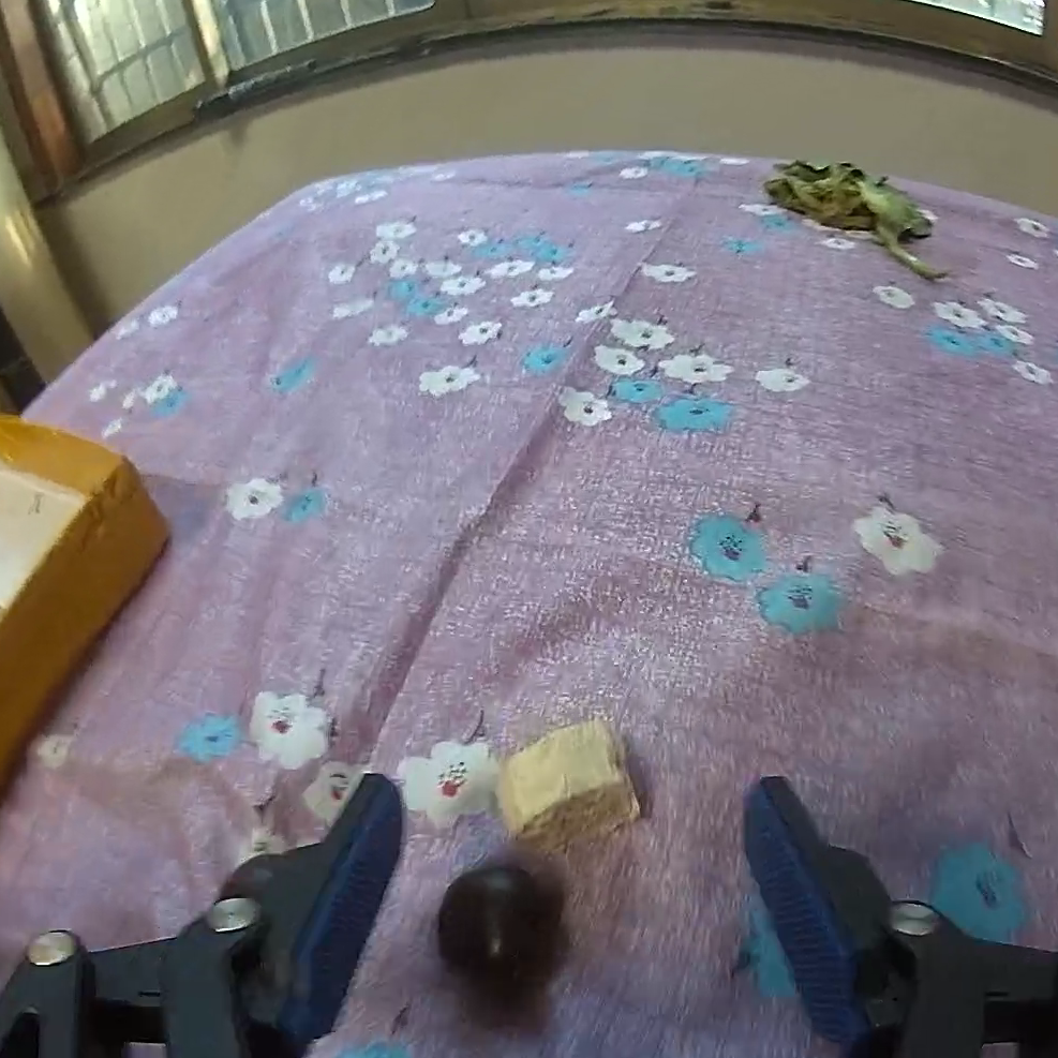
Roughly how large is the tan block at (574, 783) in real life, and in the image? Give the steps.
Physical size: about 2.6 cm
Opposite edges: (500, 810), (625, 766)
Apparent size = sqrt((625 - 500)^2 + (810 - 766)^2) = 133 px
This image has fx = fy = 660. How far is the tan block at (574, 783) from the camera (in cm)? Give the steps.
Distance = focal length * physical size / apparent size = 660 * 2.6 / 133 = 12.9 cm
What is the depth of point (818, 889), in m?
0.08
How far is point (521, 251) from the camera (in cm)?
33.5
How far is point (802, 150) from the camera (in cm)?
84.2
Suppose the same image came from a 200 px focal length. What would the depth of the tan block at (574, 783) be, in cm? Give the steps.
Distance = focal length * physical size / apparent size = 200 * 2.6 / 133 = 3.9 cm
